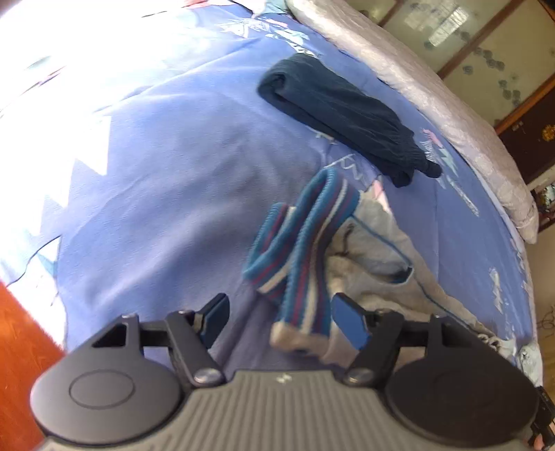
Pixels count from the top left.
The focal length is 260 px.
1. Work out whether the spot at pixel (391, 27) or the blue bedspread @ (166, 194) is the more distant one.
The spot at pixel (391, 27).
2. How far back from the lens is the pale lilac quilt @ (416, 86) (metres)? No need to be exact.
0.67 m.
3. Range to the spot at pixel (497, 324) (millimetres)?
408 mm.
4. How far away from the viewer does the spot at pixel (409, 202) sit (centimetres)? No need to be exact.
39 cm.
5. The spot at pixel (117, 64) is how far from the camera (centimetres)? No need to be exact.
24 cm.
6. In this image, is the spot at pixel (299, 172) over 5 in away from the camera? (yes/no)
Yes.
